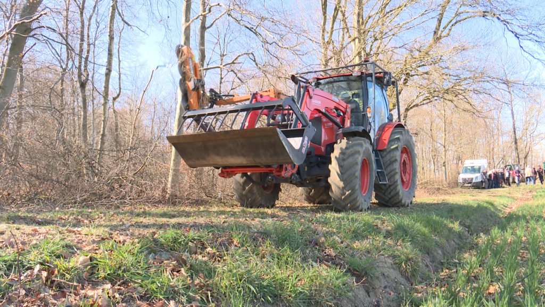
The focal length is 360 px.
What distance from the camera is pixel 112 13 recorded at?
1155 cm

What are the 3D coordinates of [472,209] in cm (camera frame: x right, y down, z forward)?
(430, 119, 770)

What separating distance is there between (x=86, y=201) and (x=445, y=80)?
12744 mm

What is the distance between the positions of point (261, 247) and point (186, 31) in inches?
260

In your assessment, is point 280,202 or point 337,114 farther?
point 280,202

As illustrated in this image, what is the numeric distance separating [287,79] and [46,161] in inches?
226

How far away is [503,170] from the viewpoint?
33.2 meters

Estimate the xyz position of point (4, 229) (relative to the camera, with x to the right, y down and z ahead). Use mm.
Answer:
(-2453, 699, 3283)

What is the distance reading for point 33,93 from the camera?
26.4 ft

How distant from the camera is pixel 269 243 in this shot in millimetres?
3428

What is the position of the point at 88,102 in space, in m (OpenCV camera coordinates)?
(-10.62, -2.96, 20.70)

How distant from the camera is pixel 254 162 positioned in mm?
5387

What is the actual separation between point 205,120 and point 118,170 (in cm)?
318

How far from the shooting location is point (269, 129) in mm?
4852

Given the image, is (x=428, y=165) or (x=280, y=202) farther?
(x=428, y=165)

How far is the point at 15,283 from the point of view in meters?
2.23

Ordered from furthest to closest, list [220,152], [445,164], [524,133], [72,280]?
[524,133]
[445,164]
[220,152]
[72,280]

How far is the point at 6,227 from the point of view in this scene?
339 centimetres

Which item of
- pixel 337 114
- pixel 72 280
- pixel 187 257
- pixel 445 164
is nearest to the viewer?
pixel 72 280

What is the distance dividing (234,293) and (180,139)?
349cm

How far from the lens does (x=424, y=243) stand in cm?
457

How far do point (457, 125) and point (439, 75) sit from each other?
25.4 meters
